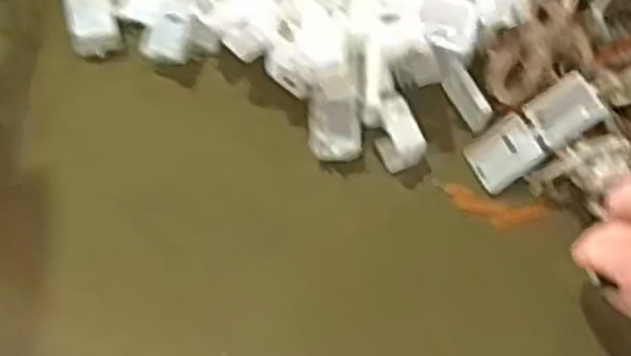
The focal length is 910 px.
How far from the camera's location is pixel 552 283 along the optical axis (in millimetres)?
352

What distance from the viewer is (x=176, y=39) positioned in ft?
1.226

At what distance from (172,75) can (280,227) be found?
0.262 feet

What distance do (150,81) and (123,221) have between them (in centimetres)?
6.1

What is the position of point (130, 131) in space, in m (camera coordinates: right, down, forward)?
(-0.077, -0.019, 0.379)

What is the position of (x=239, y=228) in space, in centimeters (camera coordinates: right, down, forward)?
(-3.0, 2.0, 36.5)

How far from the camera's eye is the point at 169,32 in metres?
0.375

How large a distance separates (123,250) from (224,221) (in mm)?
41

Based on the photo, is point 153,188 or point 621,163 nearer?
point 621,163

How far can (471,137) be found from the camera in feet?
1.220

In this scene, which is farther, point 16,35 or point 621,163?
point 16,35

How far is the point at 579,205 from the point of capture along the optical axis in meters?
0.358

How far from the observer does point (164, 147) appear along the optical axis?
0.377 metres

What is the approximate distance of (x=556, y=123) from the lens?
356mm

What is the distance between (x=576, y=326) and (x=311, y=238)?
0.356ft

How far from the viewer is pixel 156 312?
0.356m

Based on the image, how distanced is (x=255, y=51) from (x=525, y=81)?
108 mm

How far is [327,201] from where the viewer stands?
36.4 centimetres

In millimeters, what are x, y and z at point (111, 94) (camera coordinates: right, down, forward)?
(-85, -35, 383)

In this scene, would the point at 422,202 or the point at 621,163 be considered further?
the point at 422,202
